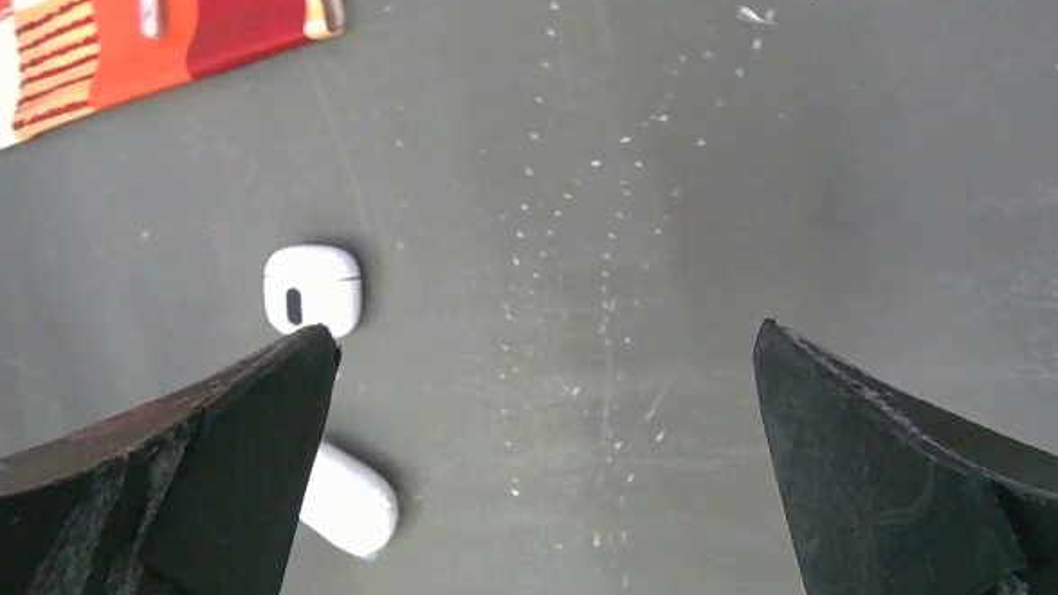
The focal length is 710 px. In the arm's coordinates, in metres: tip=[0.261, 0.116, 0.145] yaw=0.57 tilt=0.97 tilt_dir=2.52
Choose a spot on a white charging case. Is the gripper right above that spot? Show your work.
White charging case: pixel (312, 285)
Where the gripper would land: (715, 297)
Gap right in the picture ≈ -0.184 m
Gap up in the picture ≈ -0.001 m
Picture right, in the arm's axes = (cos(yaw), sin(yaw)) = (cos(0.57), sin(0.57)) = (0.842, 0.540)
Picture up, in the arm's axes = (-sin(yaw), cos(yaw)) = (-0.540, 0.842)
Move = gap right × picture right + gap up × picture up = -0.184 × (0.842, 0.540) + (-0.001) × (-0.540, 0.842) = (-0.154, -0.100) m
New position = tip + move = (0.261, 0.116) + (-0.154, -0.100) = (0.107, 0.016) m
Distance to move = √((-0.154)² + (-0.100)²) = 0.184 m
Lined up (within 0.02 m)? 0.184 ≥ 0.02, so no
